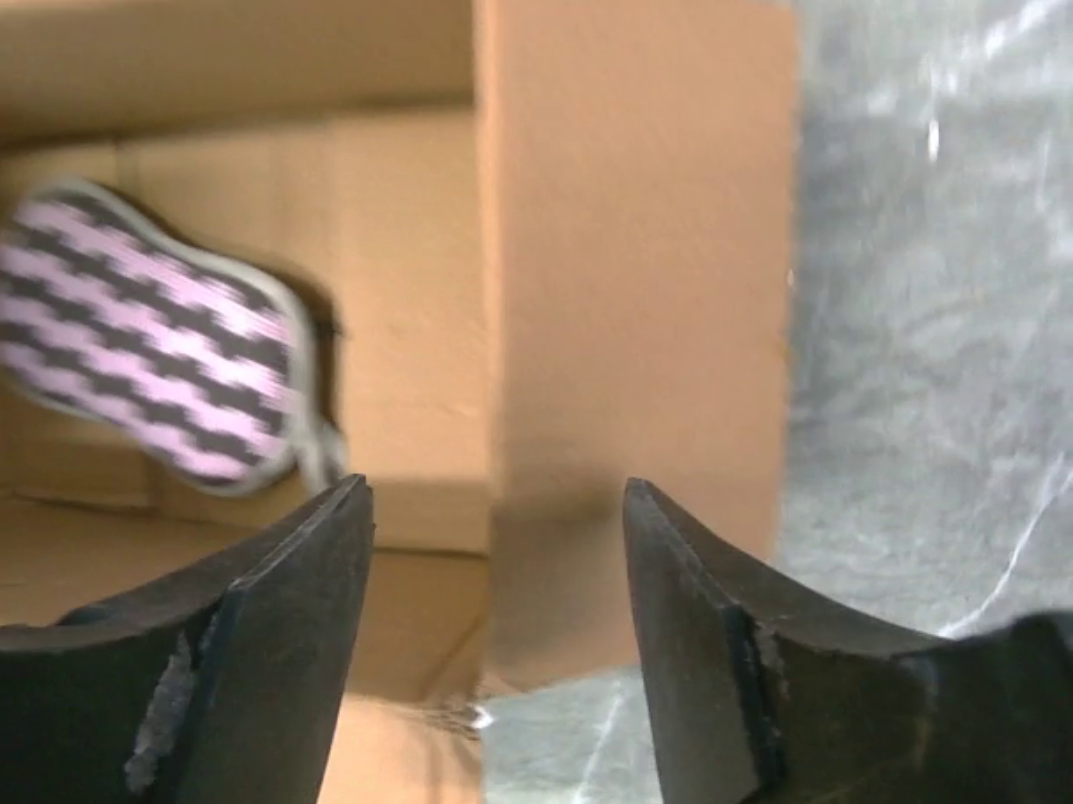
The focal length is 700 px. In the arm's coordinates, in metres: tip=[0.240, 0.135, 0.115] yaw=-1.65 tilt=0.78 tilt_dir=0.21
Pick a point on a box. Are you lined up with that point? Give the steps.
Box: at (540, 232)
Spot straight below the gripper: (496, 492)
Error right in the image ≈ 0.009 m
Error up in the image ≈ 0.054 m
Image right, in the arm's axes = (cos(yaw), sin(yaw)) = (cos(-1.65), sin(-1.65)) = (-0.079, -0.997)
Image up, in the arm's axes = (-sin(yaw), cos(yaw)) = (0.997, -0.079)
Move = error right · image right + error up · image up = 0.009 · (-0.079, -0.997) + 0.054 · (0.997, -0.079) = (0.053, -0.013) m
New position = tip + move = (0.240, 0.135) + (0.053, -0.013) = (0.293, 0.122) m
Length of the move = √(0.053² + (-0.013)²) = 0.055 m
Lined up (within 0.02 m)? 0.055 ≥ 0.02, so no
